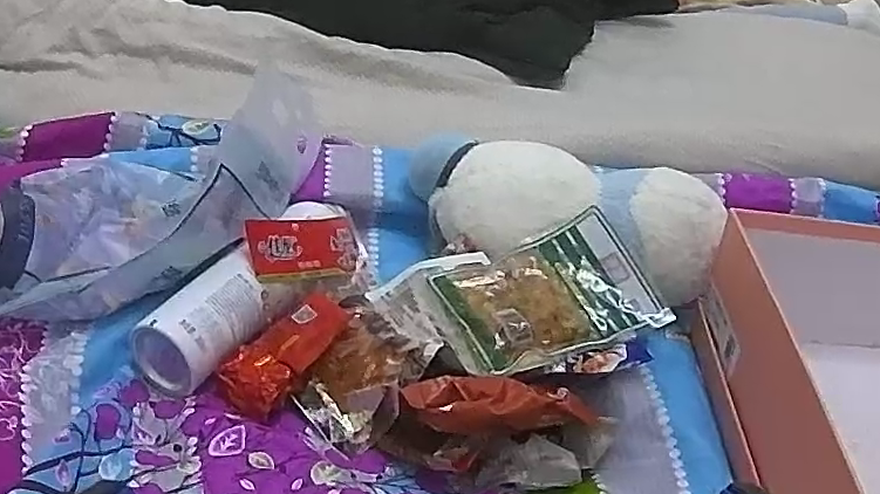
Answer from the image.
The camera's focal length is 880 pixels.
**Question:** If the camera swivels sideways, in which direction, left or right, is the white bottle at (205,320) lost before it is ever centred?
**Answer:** right

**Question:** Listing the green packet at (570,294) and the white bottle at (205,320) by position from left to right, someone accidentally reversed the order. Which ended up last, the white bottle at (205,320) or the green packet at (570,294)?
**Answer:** the white bottle

